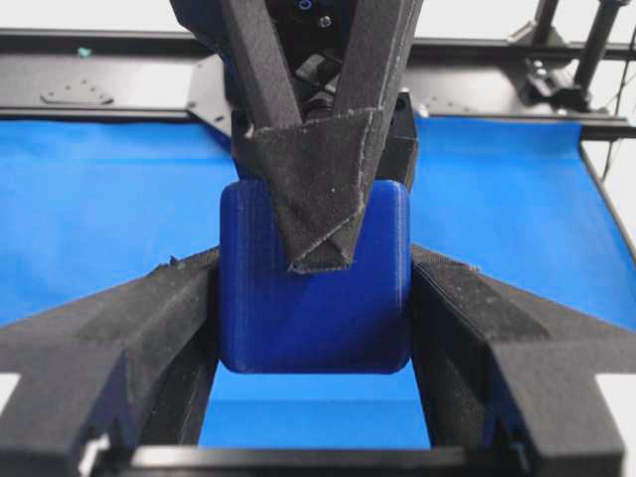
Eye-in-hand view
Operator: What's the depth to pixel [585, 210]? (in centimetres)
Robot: The camera is 58.4 centimetres from pixel [585, 210].
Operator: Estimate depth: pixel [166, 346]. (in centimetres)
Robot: Approximately 10.6 centimetres.
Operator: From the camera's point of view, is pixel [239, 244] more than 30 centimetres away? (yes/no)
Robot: No.
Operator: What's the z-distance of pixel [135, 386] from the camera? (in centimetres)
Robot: I'd say 9.4 centimetres.
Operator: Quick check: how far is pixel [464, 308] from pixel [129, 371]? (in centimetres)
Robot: Roughly 5.5 centimetres.
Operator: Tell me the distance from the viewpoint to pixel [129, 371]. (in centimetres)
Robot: Maybe 9.1 centimetres.
